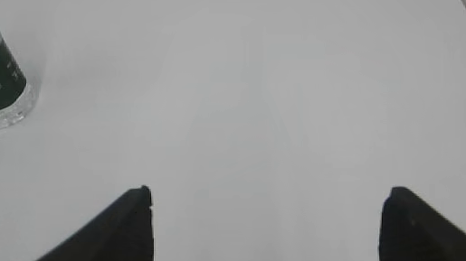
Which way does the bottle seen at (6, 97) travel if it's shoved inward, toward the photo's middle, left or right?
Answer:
right
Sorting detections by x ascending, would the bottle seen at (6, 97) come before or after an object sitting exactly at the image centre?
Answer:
before
